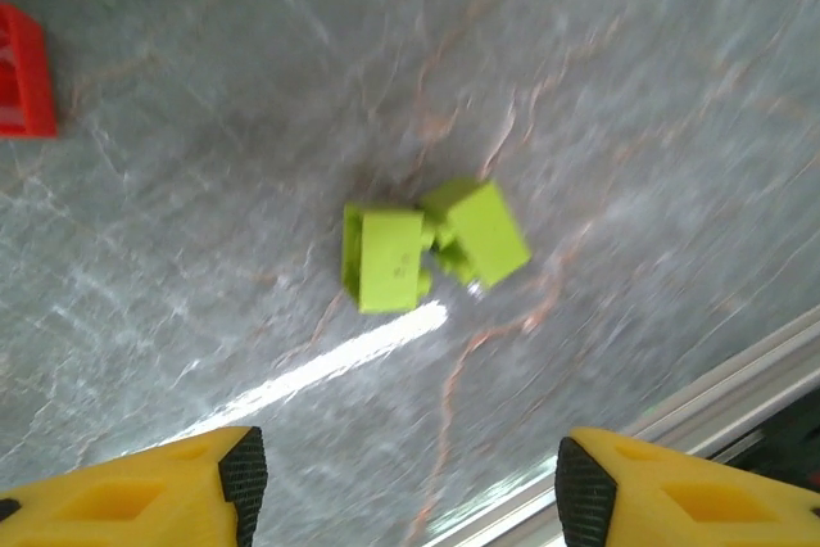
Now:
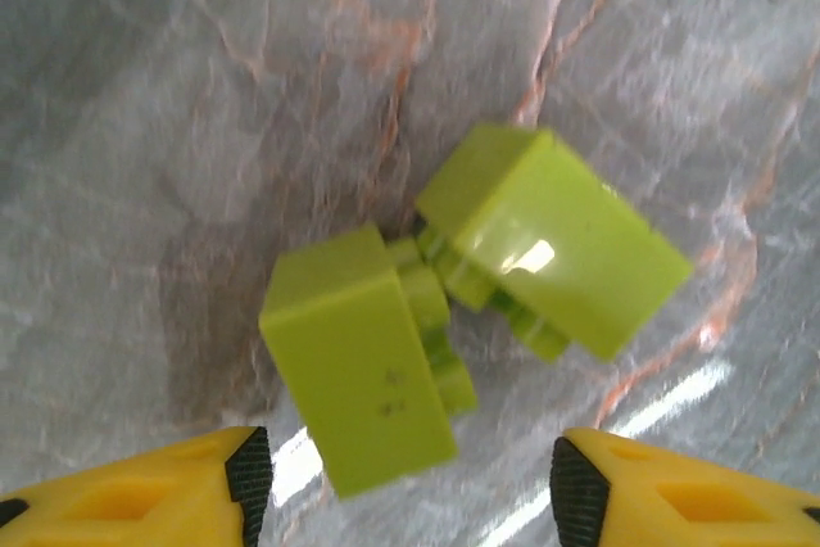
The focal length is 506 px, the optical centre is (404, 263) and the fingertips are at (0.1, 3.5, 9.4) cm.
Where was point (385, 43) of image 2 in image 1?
[429, 125]
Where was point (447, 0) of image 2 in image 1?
[460, 118]
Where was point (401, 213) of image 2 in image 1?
[409, 203]
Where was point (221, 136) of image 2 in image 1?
[343, 137]
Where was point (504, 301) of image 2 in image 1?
[454, 250]
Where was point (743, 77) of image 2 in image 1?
[571, 201]
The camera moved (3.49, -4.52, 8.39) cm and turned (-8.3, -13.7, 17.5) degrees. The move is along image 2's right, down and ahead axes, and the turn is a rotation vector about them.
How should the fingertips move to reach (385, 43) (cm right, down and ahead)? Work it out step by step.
Same point in image 1: (429, 125)
Lens distortion: small
Without the rotation = (429, 125) rotated by (8.3, 13.7, -17.5) degrees = (498, 17)
Shift in x = 498 - 385 = 113 px
Pixels from centre = 498 - 404 = 94 px
Depth = (focal length * move right - pixels from centre * move ahead) / shift = (506 * 3.49 - 94 * 8.39) / 113 = (1765.94 - 788.66) / 113 = 977.28 / 113 = 8.6 cm
Right of the camera = (x - centre x) * depth / focal length = (385 - 404) * 8.6 / 506 = -0.3 cm
Down from the camera = (y - centre y) * depth / focal length = (43 - 263) * 8.6 / 506 = -3.7 cm
From the fingertips = (right, down, depth) - fingertips = (-0.3, -3.7, 8.6) - (0.1, 3.5, 9.4) = (-0.4, -7.2, -0.8) cm
Between the fingers? no
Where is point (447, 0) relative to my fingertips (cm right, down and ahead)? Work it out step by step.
Same point in image 1: (460, 118)
Lens distortion: small
Without the rotation = (460, 118) rotated by (8.3, 13.7, -17.5) degrees = (529, -5)
Shift in x = 529 - 447 = 82 px
Pixels from centre = 529 - 404 = 125 px
Depth = (focal length * move right - pixels from centre * move ahead) / shift = (506 * 3.49 - 125 * 8.39) / 82 = (1765.94 - 1048.75) / 82 = 717.19 / 82 = 8.7 cm
Right of the camera = (x - centre x) * depth / focal length = (447 - 404) * 8.7 / 506 = 0.7 cm
Down from the camera = (y - centre y) * depth / focal length = (0 - 263) * 8.7 / 506 = -4.5 cm
From the fingertips = (right, down, depth) - fingertips = (0.7, -4.5, 8.7) - (0.1, 3.5, 9.4) = (0.6, -8.0, -0.7) cm
Between the fingers? no
